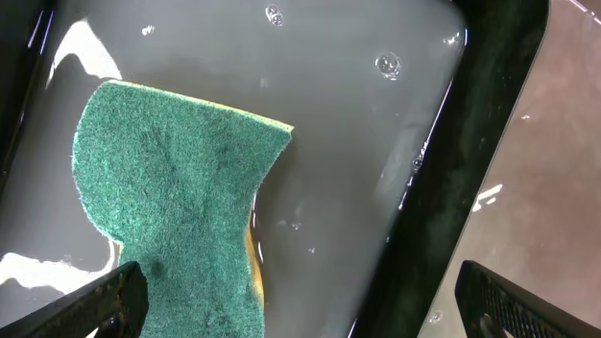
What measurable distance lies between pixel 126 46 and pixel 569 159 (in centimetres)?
26.9

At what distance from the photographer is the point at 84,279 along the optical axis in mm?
134

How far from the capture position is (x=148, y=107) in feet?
0.335

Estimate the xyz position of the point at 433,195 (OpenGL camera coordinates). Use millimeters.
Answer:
(68, -13, -159)

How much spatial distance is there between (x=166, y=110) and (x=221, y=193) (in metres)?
0.033

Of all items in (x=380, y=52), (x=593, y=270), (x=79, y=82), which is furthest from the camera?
(x=593, y=270)

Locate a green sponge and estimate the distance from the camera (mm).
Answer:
[177, 216], 106 mm

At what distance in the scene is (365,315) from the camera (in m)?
0.174

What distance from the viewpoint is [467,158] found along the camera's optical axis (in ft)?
0.484

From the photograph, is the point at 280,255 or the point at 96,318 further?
the point at 280,255

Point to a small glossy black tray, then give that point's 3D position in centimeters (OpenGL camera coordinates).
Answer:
(378, 139), at (4.1, 1.5, -16.2)

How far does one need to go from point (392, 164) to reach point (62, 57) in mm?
153

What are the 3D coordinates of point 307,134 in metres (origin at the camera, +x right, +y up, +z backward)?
(0.004, 0.016, -0.151)

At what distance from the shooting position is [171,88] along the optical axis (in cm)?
13.0

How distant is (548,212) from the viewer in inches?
8.34

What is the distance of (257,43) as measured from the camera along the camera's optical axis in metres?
0.137

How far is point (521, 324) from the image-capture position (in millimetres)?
67

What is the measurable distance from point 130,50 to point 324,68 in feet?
0.271

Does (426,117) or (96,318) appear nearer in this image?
(96,318)
